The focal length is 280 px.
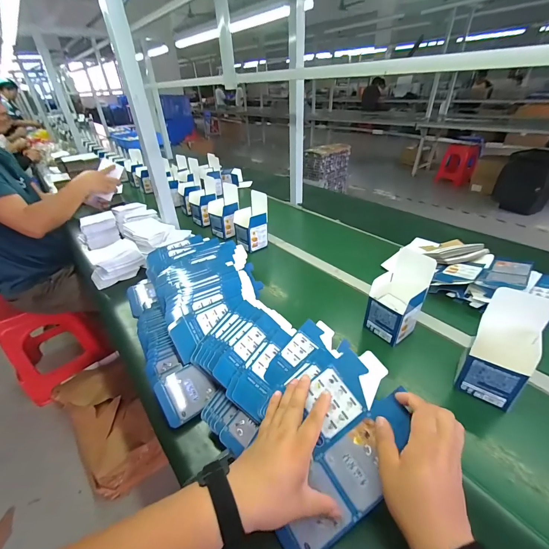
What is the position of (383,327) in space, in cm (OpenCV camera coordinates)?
(23.9, 11.6, 61.2)

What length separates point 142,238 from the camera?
873 mm

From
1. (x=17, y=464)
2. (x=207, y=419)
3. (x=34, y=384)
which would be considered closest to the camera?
(x=207, y=419)

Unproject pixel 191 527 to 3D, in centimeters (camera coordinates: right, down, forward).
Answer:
(-8.6, 26.1, 28.7)

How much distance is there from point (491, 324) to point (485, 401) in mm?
144

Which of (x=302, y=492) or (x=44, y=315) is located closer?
(x=302, y=492)

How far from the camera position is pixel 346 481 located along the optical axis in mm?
353

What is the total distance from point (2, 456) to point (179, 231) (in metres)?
1.227

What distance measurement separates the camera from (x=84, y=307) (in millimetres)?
1287

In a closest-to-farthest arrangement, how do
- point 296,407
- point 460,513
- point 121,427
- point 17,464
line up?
1. point 460,513
2. point 296,407
3. point 121,427
4. point 17,464

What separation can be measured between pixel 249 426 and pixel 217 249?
0.453 metres

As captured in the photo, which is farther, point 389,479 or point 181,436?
point 181,436

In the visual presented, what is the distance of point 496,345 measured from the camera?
0.447m

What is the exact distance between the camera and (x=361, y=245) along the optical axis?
1.348 meters

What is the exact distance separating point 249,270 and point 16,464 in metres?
1.297

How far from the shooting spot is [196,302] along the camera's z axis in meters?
0.569

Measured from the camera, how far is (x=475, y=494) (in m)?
0.364

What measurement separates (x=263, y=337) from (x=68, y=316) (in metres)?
1.188

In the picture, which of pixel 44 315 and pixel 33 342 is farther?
pixel 33 342

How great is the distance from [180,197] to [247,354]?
1.039m

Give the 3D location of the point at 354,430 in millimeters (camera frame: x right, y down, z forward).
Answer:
(107, 210, 374)

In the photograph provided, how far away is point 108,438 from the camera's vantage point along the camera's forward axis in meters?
0.990

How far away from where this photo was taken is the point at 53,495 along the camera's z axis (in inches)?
43.46
